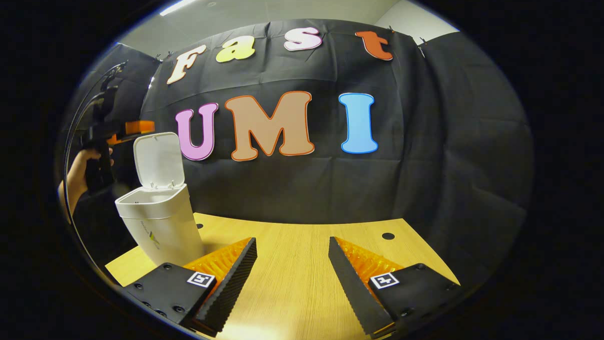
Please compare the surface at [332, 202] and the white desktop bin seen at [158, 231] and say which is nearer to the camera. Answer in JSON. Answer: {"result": "white desktop bin seen at [158, 231]"}
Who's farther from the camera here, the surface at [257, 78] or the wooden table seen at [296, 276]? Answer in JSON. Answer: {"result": "surface at [257, 78]"}
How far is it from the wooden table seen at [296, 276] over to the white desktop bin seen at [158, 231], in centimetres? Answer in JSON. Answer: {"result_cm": 39.1}
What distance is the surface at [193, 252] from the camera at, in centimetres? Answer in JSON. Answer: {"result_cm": 34.4}
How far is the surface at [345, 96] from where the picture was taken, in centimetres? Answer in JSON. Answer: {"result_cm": 61.2}
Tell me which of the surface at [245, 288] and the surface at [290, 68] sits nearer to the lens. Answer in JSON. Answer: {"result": "surface at [245, 288]"}
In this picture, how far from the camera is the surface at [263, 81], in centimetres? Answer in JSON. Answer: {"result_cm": 62.2}
